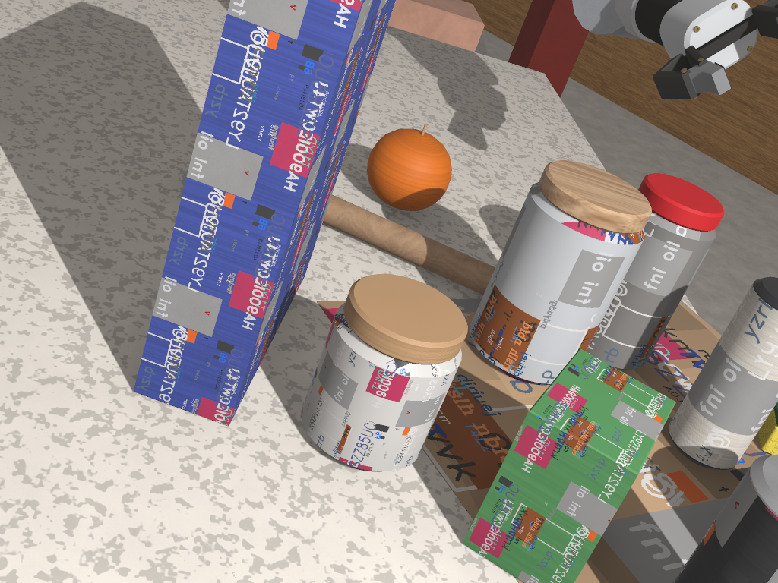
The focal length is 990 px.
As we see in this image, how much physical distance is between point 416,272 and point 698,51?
10.97 inches

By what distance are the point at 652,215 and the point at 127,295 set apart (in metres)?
0.370

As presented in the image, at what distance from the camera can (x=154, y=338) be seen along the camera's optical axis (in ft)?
1.793

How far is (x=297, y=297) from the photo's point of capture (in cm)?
71.0

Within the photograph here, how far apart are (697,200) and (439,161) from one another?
0.234 m

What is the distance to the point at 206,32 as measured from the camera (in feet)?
3.722

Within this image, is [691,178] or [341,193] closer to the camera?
[341,193]

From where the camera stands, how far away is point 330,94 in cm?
46.8

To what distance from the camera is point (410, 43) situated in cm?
137.2

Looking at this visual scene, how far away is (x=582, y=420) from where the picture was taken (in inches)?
20.00

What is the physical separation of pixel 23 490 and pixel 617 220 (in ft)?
1.286

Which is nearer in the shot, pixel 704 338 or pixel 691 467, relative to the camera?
pixel 691 467

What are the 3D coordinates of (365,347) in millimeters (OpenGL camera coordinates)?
(-13, -30, -535)

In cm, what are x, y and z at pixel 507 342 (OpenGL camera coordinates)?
(8.4, -3.6, -69.7)

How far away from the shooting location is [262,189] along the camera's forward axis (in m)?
0.495

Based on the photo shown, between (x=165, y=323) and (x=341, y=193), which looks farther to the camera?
(x=341, y=193)

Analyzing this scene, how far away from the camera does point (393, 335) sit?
0.525 m

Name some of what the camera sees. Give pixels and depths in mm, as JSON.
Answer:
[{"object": "jar", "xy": [384, 373], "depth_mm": 531}]
